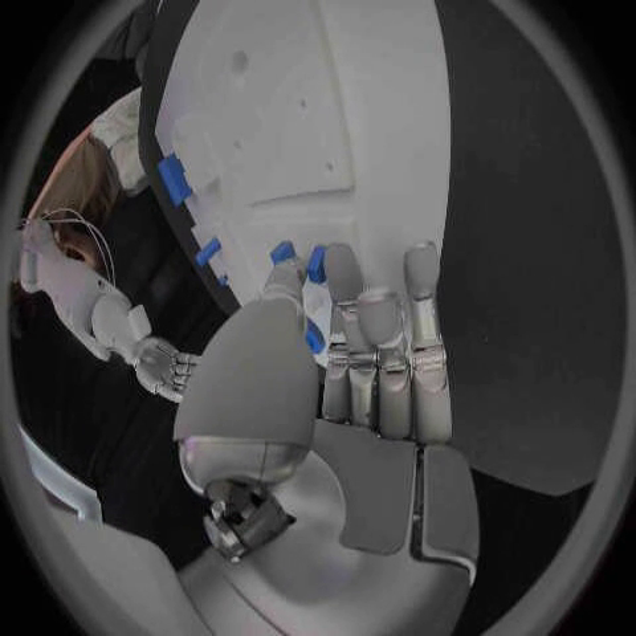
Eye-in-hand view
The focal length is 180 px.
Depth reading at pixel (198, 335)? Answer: about 1.067m
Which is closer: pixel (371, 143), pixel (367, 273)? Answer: pixel (371, 143)
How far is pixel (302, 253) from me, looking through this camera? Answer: about 0.144m
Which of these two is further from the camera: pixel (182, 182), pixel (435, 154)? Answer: pixel (182, 182)
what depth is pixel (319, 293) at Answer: about 0.176m
